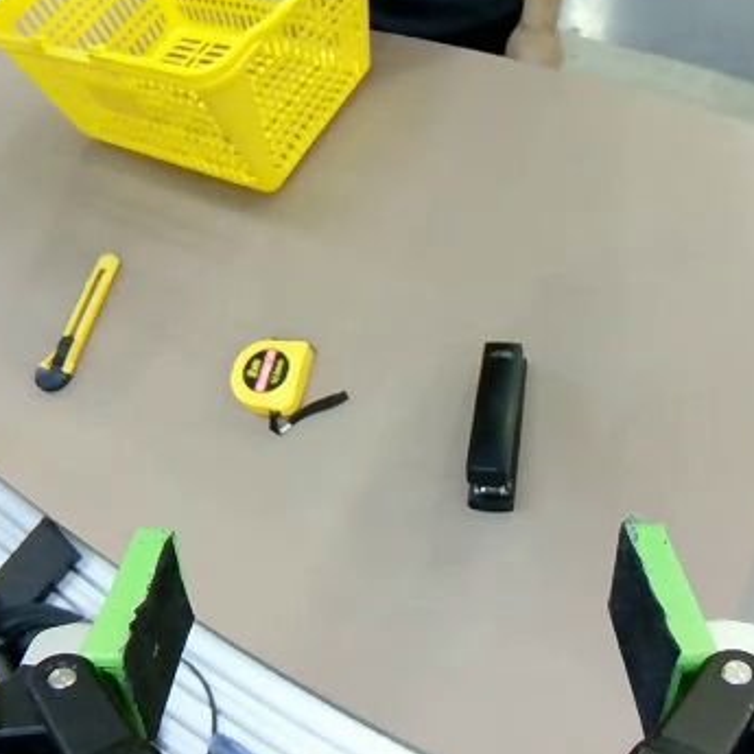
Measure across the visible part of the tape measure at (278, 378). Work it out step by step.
Real span ≈ 7.3 cm
Opposite edges: (254, 344), (306, 417)
Apparent span = √((306 - 254)² + (417 - 344)²) = 90 px
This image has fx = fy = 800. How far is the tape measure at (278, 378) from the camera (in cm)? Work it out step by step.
Depth = focal length · real span / apparent span = 800 · 7.3 / 90 = 64.9 cm
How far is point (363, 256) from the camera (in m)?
0.680
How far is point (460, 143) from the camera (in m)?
0.727
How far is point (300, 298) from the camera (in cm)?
66.8
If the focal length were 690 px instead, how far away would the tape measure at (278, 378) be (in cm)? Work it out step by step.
Depth = focal length · real span / apparent span = 690 · 7.3 / 90 = 56.0 cm
